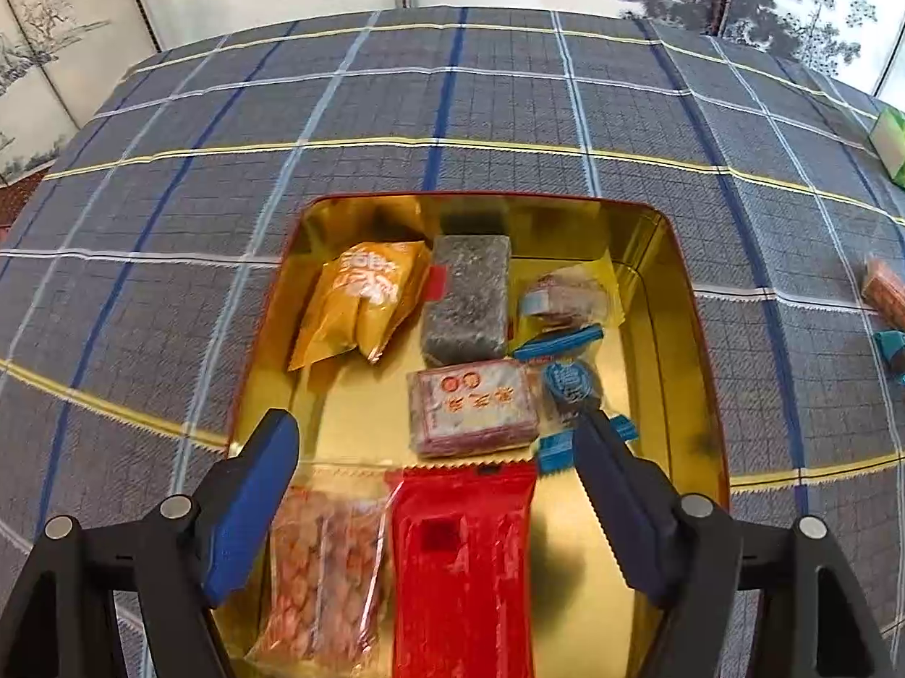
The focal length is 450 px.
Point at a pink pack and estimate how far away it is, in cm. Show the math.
Position in the image: (473, 406)
Endpoints: (410, 416), (539, 400)
Size in pixels = √((539 − 410)² + (416 − 400)²) = 130 px
True size ≈ 5.2 cm
Distance = focal length × true size ÷ size in pixels = 450 × 5.2 ÷ 130 = 18.0 cm
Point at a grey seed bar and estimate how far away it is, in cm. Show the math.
Position in the image: (465, 298)
Endpoints: (434, 299), (507, 302)
Size in pixels = √((507 − 434)² + (302 − 299)²) = 73 px
True size ≈ 3.2 cm
Distance = focal length × true size ÷ size in pixels = 450 × 3.2 ÷ 73 = 19.7 cm
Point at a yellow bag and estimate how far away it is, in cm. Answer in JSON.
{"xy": [362, 301], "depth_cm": 18.8}
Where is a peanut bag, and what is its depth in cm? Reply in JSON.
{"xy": [326, 567], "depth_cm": 14.1}
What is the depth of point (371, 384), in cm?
20.5
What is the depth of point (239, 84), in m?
0.38
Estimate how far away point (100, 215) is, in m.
0.30
